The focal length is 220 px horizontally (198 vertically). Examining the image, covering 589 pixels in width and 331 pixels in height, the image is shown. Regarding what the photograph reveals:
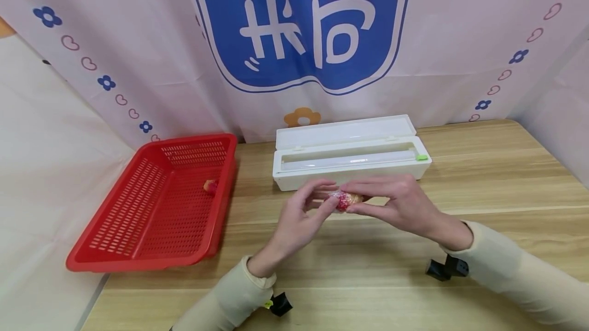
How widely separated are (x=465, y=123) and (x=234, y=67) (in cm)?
64.5

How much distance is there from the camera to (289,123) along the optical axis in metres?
0.62

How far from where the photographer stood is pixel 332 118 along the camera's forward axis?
24.48 inches

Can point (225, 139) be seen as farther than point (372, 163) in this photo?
Yes

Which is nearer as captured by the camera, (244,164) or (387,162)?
(387,162)

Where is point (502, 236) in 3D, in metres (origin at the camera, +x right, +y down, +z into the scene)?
(0.261, 0.101, 0.287)

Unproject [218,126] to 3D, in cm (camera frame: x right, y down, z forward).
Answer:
(-23.1, -12.4, 61.7)

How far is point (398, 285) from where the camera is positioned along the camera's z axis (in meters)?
0.38

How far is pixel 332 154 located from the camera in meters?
0.53

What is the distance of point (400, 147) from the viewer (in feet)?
1.75

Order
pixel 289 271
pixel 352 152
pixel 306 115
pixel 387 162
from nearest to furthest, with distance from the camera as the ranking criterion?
pixel 289 271 < pixel 387 162 < pixel 352 152 < pixel 306 115

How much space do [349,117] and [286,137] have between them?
19.8 centimetres

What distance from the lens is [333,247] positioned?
44.4cm

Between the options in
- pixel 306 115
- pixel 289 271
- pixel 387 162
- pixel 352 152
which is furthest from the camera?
pixel 306 115

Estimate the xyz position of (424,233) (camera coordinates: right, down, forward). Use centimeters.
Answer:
(16.3, 9.9, 29.3)

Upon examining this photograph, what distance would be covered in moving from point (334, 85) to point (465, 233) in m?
0.42

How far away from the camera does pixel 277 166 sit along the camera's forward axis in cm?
51.6

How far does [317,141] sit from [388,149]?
0.17 m

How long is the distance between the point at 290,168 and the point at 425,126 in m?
0.43

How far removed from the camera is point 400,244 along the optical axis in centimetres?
43.2

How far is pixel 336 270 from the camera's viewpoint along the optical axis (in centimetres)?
41.4

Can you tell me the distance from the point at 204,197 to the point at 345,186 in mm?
400

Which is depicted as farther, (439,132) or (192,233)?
(439,132)
